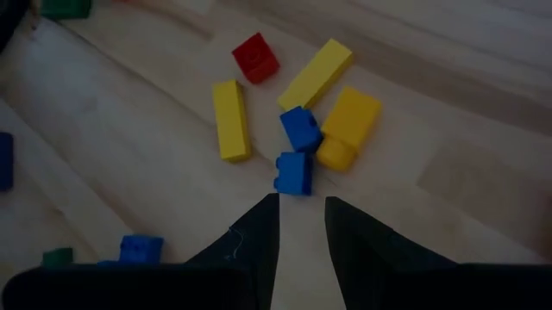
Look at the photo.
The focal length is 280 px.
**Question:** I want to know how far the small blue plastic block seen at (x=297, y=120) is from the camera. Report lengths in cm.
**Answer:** The camera is 21.7 centimetres from the small blue plastic block seen at (x=297, y=120).

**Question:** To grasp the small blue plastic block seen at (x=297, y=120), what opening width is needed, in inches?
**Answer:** I'd put it at 1.0 inches.

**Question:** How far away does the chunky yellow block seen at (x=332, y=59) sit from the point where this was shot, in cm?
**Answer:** Around 23.6 centimetres.

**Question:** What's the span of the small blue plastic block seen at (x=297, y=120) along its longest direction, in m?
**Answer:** I'd guess 0.038 metres.

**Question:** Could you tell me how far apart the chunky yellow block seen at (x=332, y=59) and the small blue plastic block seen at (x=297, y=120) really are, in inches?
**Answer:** I'd say 2.5 inches.

